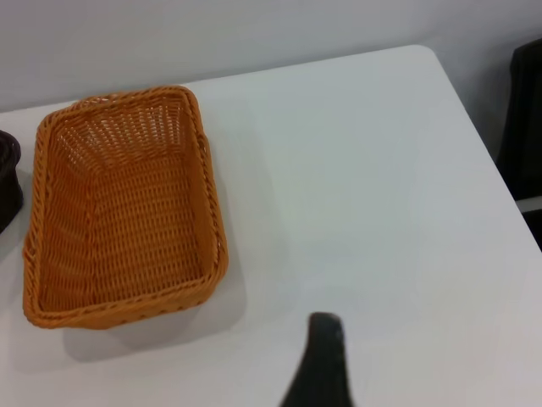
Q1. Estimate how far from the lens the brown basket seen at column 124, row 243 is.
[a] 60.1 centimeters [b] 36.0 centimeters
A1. a

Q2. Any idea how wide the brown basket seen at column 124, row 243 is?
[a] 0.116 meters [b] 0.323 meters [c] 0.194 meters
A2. c

